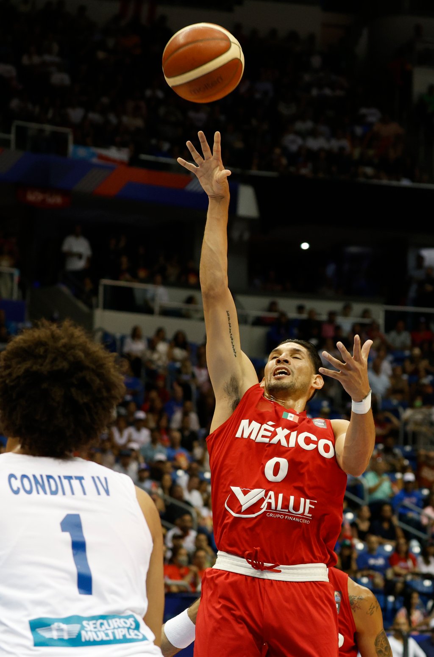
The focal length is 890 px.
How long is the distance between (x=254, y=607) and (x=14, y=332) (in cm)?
1251

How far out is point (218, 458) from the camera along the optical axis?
4512 mm

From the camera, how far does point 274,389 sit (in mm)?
4699

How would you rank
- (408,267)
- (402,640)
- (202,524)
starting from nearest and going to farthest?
(402,640) → (202,524) → (408,267)

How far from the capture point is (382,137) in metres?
23.5

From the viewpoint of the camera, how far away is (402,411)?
17.0 metres

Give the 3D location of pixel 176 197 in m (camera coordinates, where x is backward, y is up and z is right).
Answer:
(-20.70, 3.04, -0.95)

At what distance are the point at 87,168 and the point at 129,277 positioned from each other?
250 cm

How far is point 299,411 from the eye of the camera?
4.75 metres

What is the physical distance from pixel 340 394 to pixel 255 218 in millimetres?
6597

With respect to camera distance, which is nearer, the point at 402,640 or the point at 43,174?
the point at 402,640

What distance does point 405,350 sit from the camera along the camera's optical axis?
19641mm

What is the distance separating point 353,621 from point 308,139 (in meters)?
18.8

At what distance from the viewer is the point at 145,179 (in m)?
20.1

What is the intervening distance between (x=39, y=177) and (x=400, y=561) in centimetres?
1127

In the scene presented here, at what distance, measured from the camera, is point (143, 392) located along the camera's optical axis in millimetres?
15773

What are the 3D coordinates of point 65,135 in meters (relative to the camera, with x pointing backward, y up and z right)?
(-18.92, 4.08, -3.20)

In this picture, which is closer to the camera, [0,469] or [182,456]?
[0,469]

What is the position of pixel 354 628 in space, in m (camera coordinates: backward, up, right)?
(-4.99, -1.68, 0.77)

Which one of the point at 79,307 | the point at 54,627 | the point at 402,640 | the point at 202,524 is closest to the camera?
the point at 54,627

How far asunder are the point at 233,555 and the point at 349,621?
3.45 ft

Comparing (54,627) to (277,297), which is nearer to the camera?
(54,627)

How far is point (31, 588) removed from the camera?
2488 millimetres
